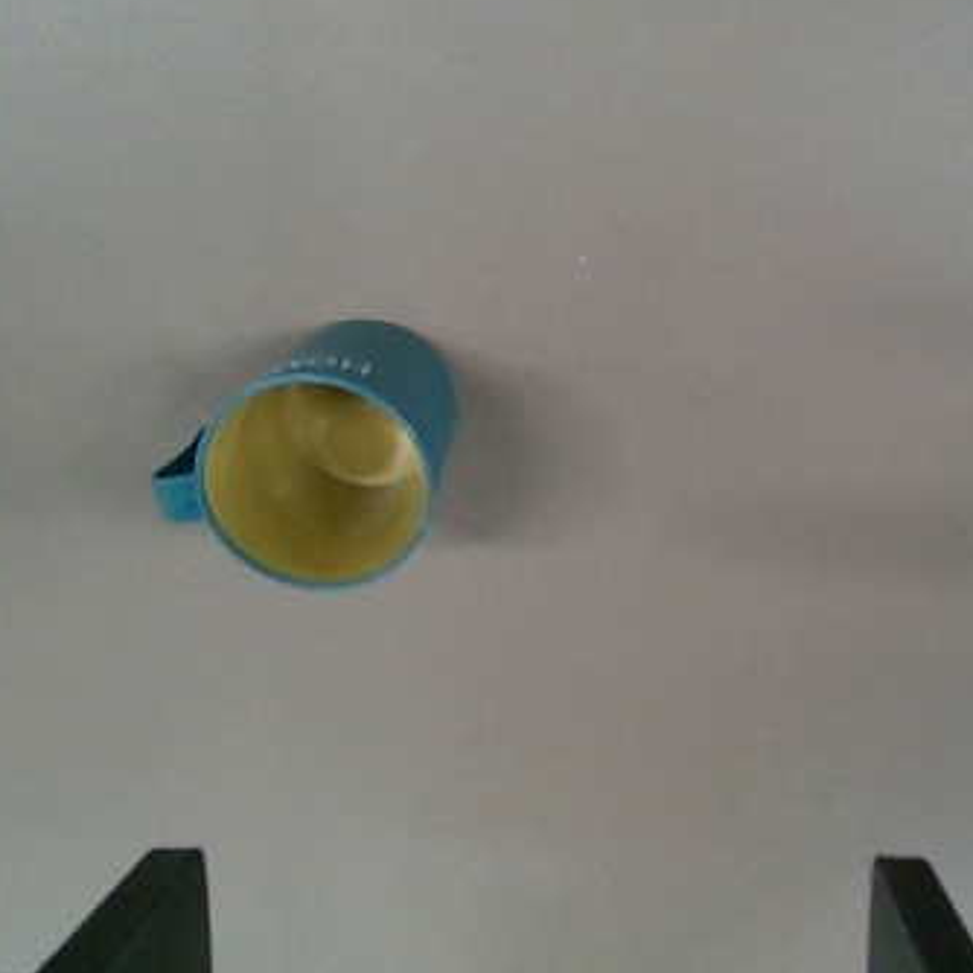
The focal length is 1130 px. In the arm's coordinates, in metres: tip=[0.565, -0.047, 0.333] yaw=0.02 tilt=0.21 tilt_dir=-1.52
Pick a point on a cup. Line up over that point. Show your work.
Cup: at (310, 473)
Where the gripper would land: (585, 357)
Gap right in the image ≈ -0.118 m
Gap up in the image ≈ -0.048 m
Image right, in the arm's axes = (cos(yaw), sin(yaw)) = (cos(0.02), sin(0.02)) = (1.000, 0.020)
Image up, in the arm's axes = (-sin(yaw), cos(yaw)) = (-0.020, 1.000)
Move = gap right × image right + gap up × image up = -0.118 × (1.000, 0.020) + (-0.048) × (-0.020, 1.000) = (-0.117, -0.050) m
New position = tip + move = (0.565, -0.047) + (-0.117, -0.050) = (0.448, -0.097) m
Length of the move = √((-0.117)² + (-0.050)²) = 0.127 m
Lined up before the move (within 0.02 m)? 0.127 ≥ 0.02, so no
